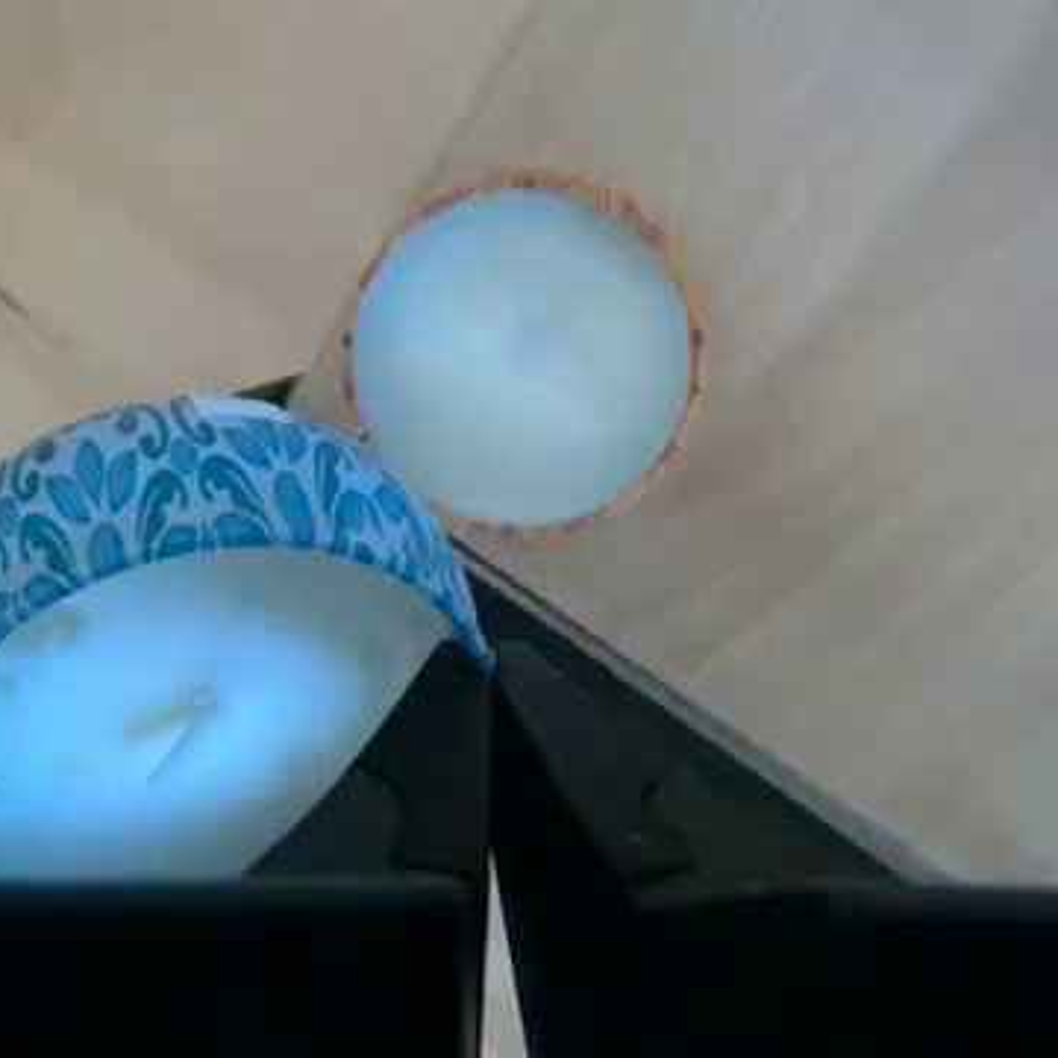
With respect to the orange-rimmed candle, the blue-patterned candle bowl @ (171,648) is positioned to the left in the frame.
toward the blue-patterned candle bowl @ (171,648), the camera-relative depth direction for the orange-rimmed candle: closer
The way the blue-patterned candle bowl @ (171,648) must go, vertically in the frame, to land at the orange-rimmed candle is up.
